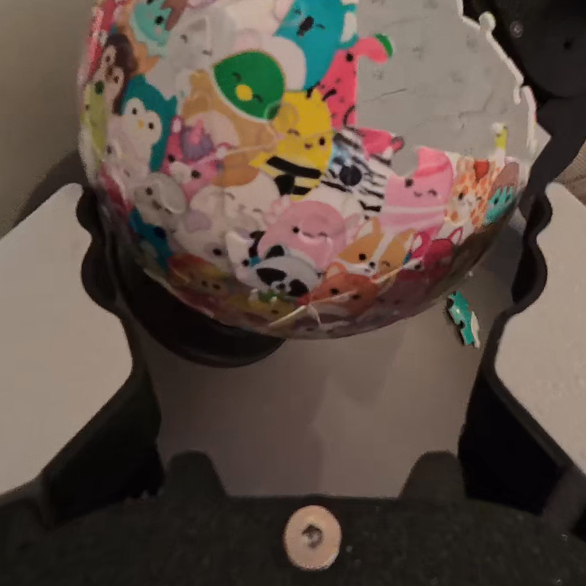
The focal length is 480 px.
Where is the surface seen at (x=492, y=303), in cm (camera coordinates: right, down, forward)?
(14.9, 0.4, 35.2)

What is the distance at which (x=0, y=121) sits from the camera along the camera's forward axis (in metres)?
0.158

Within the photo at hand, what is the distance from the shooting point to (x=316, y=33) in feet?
0.261

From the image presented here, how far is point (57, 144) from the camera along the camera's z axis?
16.9 centimetres

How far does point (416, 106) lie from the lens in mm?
84

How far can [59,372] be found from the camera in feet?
0.249

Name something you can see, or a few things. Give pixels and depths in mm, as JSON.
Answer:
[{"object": "puzzle ball", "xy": [273, 130], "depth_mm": 85}, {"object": "black stand", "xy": [193, 333], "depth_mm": 179}]

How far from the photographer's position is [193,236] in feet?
0.327

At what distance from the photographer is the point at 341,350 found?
233 mm

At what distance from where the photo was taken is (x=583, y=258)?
0.294 feet
